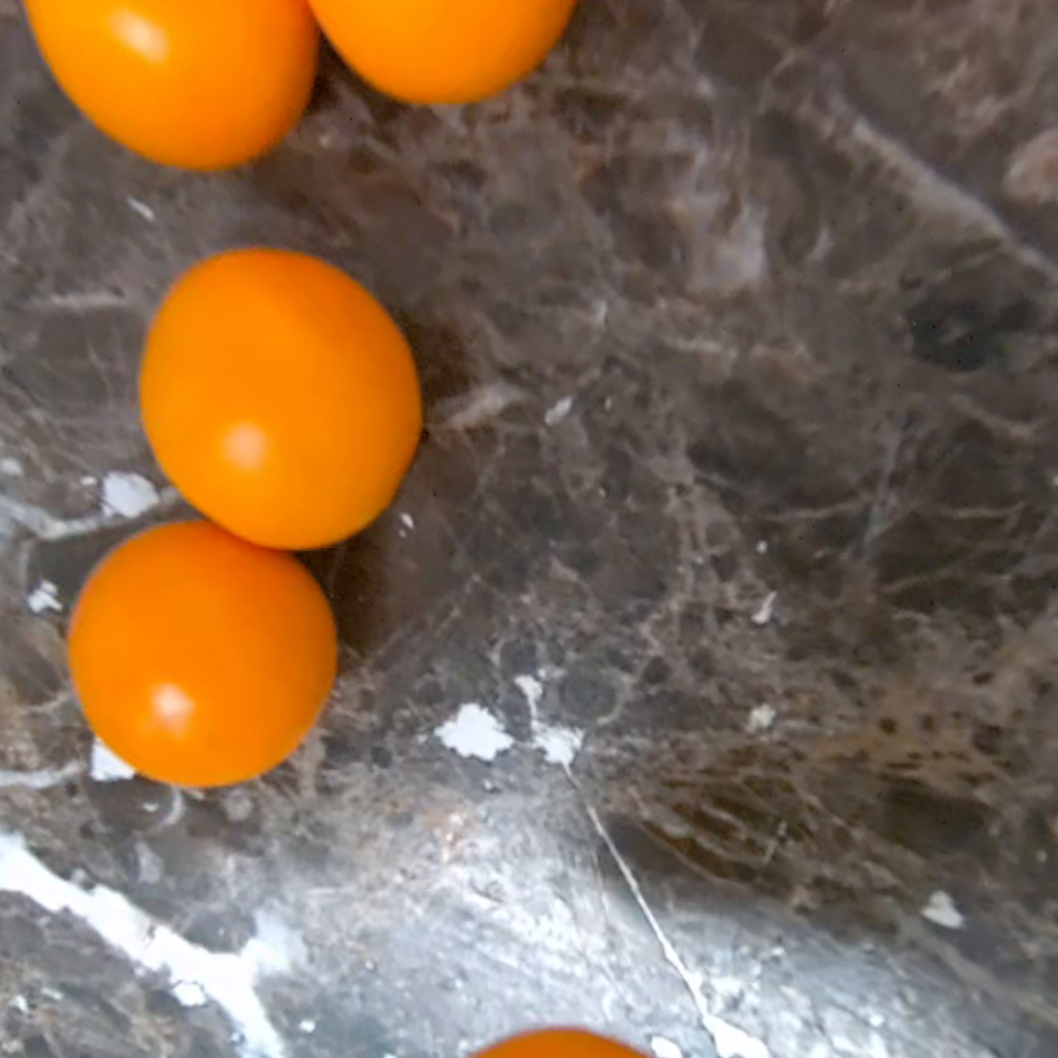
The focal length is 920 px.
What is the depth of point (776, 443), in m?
0.117
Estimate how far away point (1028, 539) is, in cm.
11.2
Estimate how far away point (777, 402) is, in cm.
11.6
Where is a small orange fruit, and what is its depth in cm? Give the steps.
Pixel: (205, 627)
Edge pixels: (75, 609), (321, 707)
Apparent size = √((321 - 75)² + (707 - 609)²) = 265 px
True size ≈ 3.2 cm
Depth = focal length × true size / apparent size = 920 × 3.2 / 265 = 11.1 cm
